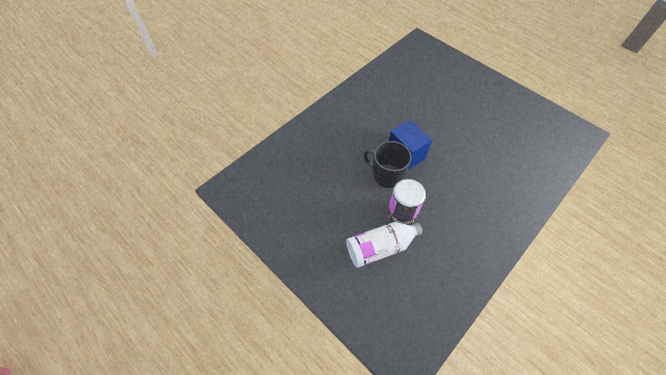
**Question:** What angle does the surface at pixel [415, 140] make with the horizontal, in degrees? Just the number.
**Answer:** 0

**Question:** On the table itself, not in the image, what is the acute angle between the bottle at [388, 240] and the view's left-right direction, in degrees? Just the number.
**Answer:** 21

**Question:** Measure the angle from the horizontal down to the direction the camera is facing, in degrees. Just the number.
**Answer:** 58

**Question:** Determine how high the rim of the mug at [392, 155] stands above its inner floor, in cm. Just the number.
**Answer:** 8.8

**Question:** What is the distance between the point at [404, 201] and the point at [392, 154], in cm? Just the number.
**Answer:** 19.2

